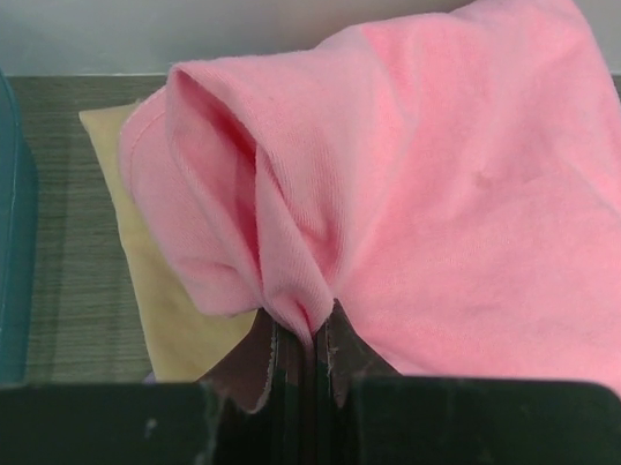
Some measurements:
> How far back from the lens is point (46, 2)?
24.7cm
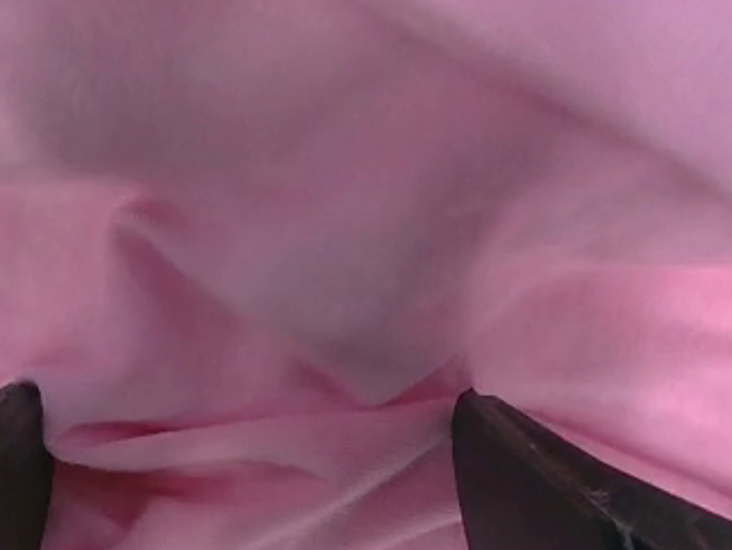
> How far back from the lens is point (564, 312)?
14.0cm
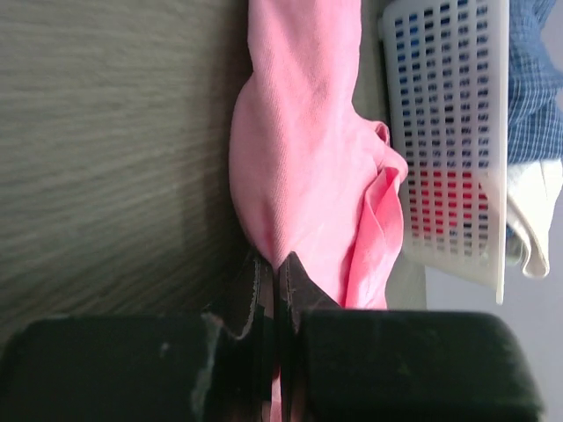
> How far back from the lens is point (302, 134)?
13.6cm
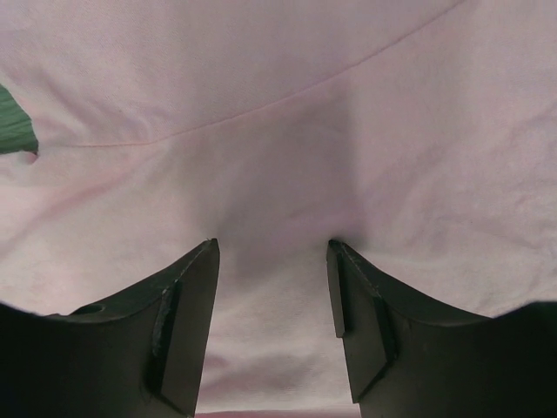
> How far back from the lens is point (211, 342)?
17.2cm
